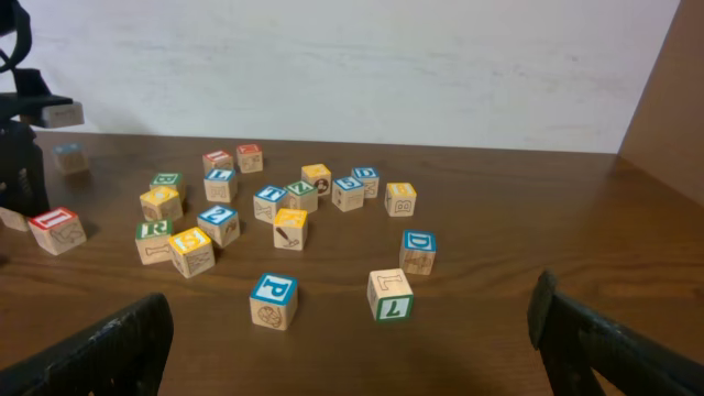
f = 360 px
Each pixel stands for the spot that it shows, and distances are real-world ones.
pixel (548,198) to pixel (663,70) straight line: 32.6 cm
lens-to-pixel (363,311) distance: 30.6 cm
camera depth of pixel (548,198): 50.2 cm
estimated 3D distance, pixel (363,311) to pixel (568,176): 44.7 cm
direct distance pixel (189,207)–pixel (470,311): 32.9 cm
